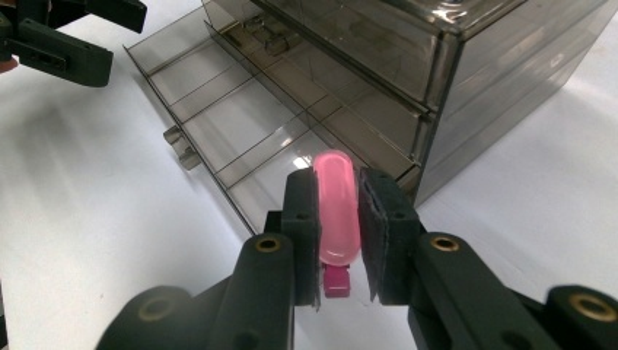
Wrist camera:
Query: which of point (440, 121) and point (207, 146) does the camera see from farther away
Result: Of point (440, 121) and point (207, 146), the one with the larger depth is point (207, 146).
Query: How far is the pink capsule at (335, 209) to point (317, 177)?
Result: Straight-line distance, the pink capsule at (335, 209) to point (317, 177): 1.2 cm.
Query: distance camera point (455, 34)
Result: The distance between the lens and point (455, 34) is 8.1 cm.
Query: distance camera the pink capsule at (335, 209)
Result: Looking through the camera, the pink capsule at (335, 209) is about 9.0 cm away.
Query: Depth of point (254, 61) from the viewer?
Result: Point (254, 61) appears at a camera distance of 24.7 cm.
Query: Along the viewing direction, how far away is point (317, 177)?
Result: Seen from the camera, point (317, 177) lies at a depth of 9.5 cm.
